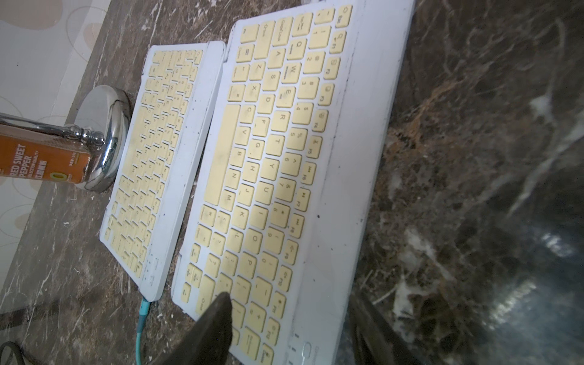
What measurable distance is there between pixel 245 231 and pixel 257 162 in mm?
50

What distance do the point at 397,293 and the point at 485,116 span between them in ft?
0.307

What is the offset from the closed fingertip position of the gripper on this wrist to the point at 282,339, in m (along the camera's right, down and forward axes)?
(-0.006, 0.044, 0.035)

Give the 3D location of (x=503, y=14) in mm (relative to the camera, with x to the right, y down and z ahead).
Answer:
(105, -77, 100)

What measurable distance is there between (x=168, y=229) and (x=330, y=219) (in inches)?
6.47

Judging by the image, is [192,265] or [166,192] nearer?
[192,265]

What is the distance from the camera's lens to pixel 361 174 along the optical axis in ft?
0.382

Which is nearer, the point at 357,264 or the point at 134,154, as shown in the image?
the point at 357,264

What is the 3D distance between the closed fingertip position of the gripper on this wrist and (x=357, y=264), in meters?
0.045

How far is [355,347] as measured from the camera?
85 millimetres

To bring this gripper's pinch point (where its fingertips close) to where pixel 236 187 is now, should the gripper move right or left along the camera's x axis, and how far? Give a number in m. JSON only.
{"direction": "left", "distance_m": 0.044}

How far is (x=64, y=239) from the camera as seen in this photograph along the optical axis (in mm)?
345

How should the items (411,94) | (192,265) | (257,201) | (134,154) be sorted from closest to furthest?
(411,94)
(257,201)
(192,265)
(134,154)

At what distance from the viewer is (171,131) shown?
217 mm

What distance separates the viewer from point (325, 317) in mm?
119

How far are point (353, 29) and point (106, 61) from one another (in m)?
0.430

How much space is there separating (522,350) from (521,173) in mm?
70

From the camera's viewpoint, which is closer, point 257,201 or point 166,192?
point 257,201

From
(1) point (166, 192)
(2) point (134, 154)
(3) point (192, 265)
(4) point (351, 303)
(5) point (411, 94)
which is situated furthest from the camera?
(2) point (134, 154)

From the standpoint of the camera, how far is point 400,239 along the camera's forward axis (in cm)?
11.0

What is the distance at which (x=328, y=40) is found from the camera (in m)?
0.140

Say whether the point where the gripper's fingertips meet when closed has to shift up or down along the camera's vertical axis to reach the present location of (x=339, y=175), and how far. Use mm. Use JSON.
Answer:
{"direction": "up", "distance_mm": 54}

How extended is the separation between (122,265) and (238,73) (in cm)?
24.0

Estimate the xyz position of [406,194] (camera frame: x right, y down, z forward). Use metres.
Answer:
(0.063, 0.007, 0.111)

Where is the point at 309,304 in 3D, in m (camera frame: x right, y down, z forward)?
(0.011, 0.070, 0.124)

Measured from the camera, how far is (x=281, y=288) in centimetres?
13.4

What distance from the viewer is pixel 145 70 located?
0.855ft
